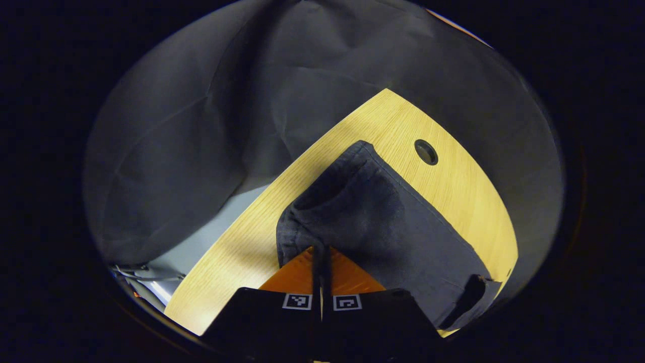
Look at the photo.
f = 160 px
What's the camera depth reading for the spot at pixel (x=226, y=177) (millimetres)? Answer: That's 607 millimetres.
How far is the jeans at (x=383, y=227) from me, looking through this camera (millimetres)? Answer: Around 167 millimetres.
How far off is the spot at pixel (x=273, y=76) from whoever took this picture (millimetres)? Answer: The camera is 359 millimetres from the spot at pixel (x=273, y=76).
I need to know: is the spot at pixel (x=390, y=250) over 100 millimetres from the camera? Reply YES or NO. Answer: YES
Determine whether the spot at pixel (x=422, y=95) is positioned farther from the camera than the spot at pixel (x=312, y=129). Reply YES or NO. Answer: NO
